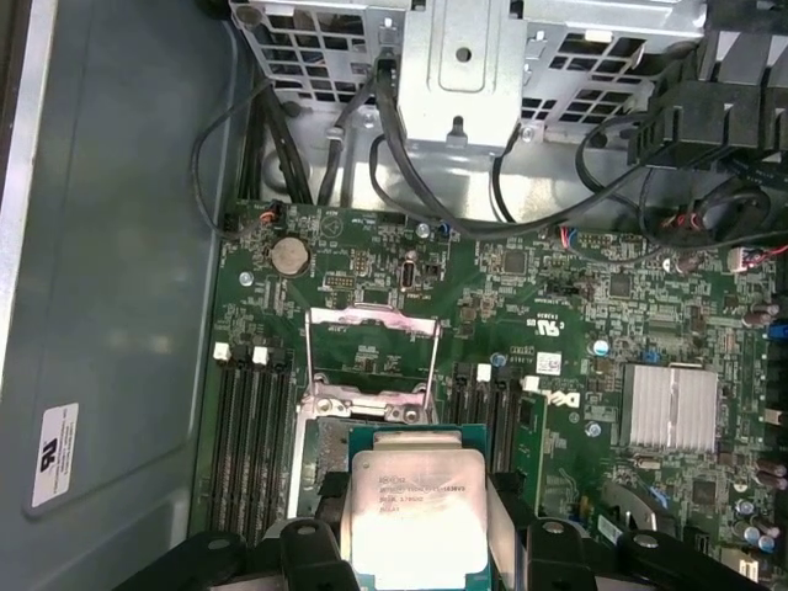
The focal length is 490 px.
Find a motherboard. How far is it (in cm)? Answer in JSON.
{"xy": [613, 382], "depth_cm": 26.2}
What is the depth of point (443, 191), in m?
0.285
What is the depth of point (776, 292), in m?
0.262
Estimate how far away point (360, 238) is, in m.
0.270
